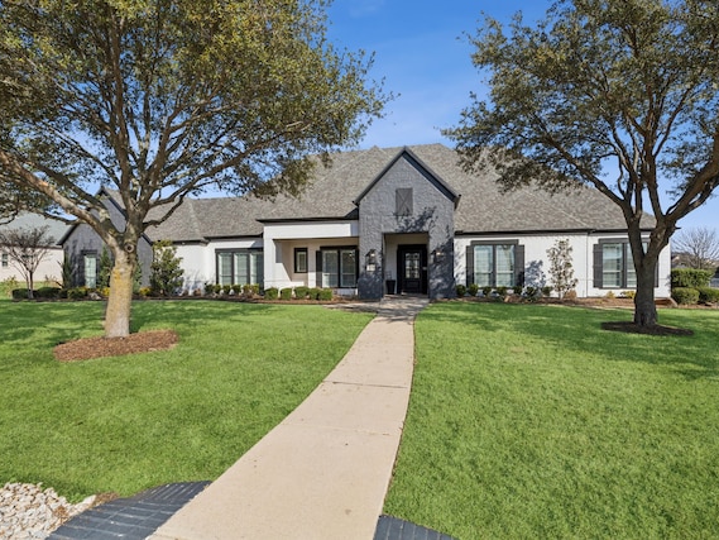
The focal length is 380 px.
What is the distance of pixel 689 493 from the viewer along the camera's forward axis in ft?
11.8

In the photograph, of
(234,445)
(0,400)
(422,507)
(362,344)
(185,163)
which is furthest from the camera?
(185,163)

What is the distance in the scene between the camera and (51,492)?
394 centimetres

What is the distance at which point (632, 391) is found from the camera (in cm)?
573

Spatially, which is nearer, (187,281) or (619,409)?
(619,409)

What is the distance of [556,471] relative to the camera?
3.96 meters

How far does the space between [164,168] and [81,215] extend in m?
2.52

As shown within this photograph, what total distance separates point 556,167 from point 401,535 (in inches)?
490

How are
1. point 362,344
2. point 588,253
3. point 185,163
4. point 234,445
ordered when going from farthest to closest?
point 588,253, point 185,163, point 362,344, point 234,445

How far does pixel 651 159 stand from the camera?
32.6 feet

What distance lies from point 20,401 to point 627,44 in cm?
1359

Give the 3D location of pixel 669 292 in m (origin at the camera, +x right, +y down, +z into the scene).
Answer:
(14.47, 1.06, 17.84)

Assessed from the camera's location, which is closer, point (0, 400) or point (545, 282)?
point (0, 400)

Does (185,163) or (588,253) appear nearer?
(185,163)

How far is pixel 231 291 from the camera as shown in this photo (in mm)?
21768

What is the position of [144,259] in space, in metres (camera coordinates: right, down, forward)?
(-12.67, -0.60, 22.83)

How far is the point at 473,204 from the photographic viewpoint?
20.5 m

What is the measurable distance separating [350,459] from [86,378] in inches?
204

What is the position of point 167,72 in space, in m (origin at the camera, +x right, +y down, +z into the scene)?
(-4.11, -4.22, 8.27)

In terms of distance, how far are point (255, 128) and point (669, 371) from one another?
1014 centimetres

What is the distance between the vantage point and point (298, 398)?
19.2 feet

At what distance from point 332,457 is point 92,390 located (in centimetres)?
441

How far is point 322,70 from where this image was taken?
8.73 m
